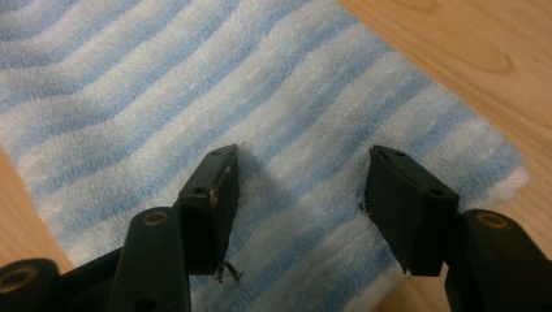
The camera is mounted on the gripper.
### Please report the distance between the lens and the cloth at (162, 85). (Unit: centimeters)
The camera is 11.9cm from the cloth at (162, 85).

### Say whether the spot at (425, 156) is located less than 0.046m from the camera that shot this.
No

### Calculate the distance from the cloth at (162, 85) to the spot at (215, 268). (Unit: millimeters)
Best guess: 81mm.

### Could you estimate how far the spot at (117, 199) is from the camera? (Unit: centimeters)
I'd estimate 10.1cm.

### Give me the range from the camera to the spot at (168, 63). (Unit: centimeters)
Looks like 13.2cm.

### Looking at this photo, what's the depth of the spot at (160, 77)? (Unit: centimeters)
It's about 12.3cm away.

